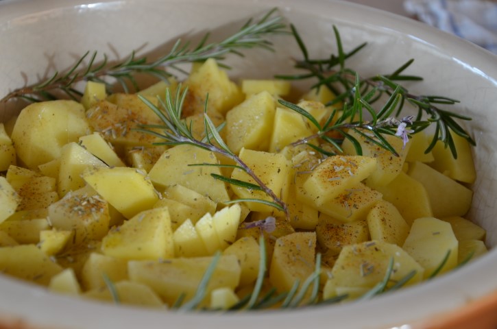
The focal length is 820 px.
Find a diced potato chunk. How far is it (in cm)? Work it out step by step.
Pixel: (184, 275)
Opposite edges: (129, 277), (239, 273)
Span in the image = √((239 - 129)² + (277 - 273)²) = 110 px
True span ≈ 4.1 cm
Depth = focal length × true span / span in the image = 820 × 4.1 / 110 = 30.6 cm
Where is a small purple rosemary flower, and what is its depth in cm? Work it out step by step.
Pixel: (263, 224)
Opposite edges: (243, 226), (275, 223)
Span in the image = √((275 - 243)² + (226 - 223)²) = 32 px
True span ≈ 1.4 cm
Depth = focal length × true span / span in the image = 820 × 1.4 / 32 = 35.9 cm
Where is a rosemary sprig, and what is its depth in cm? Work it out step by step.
Pixel: (375, 92)
Opposite edges: (295, 61), (474, 140)
Span in the image = √((474 - 295)² + (140 - 61)²) = 196 px
True span ≈ 10.1 cm
Depth = focal length × true span / span in the image = 820 × 10.1 / 196 = 42.3 cm
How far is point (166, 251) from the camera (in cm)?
32.6
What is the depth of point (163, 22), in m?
0.46
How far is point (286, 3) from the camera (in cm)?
46.3
